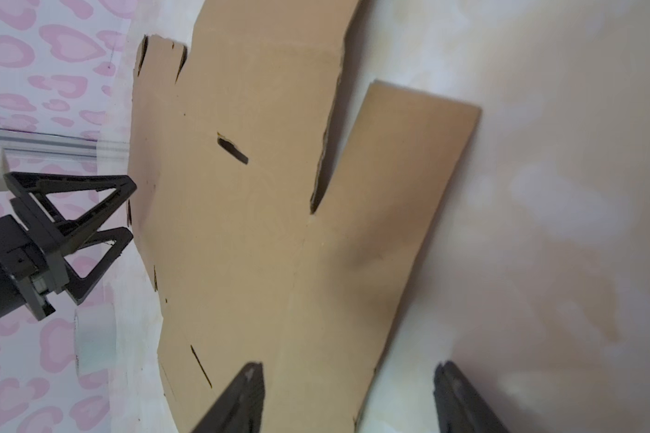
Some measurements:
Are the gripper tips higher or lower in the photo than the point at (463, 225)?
lower
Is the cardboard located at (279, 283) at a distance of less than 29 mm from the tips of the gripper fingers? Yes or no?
no
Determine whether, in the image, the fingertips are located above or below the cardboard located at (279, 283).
below
